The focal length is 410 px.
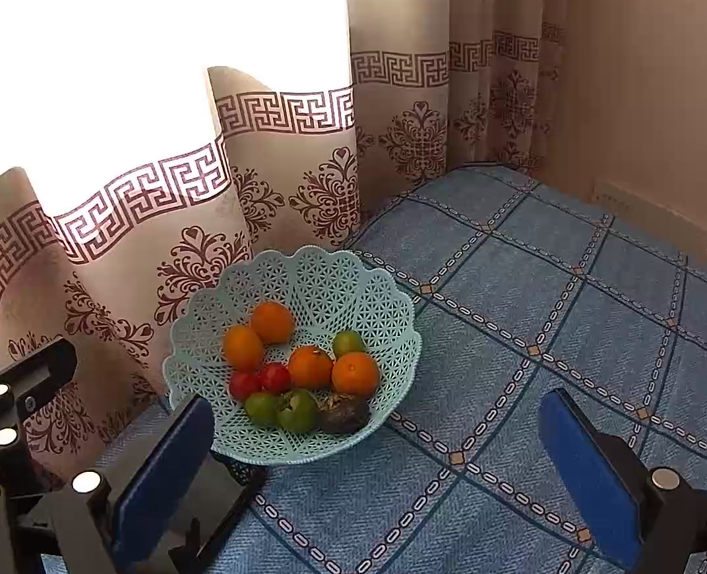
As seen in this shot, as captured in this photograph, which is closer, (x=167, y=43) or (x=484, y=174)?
(x=167, y=43)

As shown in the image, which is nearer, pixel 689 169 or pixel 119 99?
pixel 119 99

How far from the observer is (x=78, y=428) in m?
0.324

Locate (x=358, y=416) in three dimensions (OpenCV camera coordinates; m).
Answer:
(0.003, 0.095, 0.288)

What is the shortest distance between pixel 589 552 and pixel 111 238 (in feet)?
1.489

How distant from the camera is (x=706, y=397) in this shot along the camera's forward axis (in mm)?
281

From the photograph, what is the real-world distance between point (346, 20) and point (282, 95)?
0.340 feet

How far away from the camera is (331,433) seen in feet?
0.949

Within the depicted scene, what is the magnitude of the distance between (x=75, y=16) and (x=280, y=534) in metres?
0.404

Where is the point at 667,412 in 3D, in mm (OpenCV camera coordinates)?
(290, 121, 283)

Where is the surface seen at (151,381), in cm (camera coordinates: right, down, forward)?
(-22.2, 10.3, 39.8)

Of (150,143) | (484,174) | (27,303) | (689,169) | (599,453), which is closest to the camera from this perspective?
(599,453)

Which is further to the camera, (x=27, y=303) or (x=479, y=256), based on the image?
(x=479, y=256)

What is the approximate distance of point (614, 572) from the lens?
8.03 inches

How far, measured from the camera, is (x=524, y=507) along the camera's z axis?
0.258 metres

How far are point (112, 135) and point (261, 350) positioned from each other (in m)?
0.224

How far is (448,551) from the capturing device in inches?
9.53

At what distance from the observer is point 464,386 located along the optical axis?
33.9 cm

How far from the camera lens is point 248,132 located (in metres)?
0.432

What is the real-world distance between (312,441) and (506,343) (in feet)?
0.654

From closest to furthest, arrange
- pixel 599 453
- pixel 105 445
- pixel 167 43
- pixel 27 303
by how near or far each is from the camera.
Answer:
pixel 599 453 → pixel 167 43 → pixel 27 303 → pixel 105 445

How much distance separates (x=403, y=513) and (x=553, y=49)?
1.051 metres

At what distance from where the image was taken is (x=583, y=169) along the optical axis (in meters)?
1.013
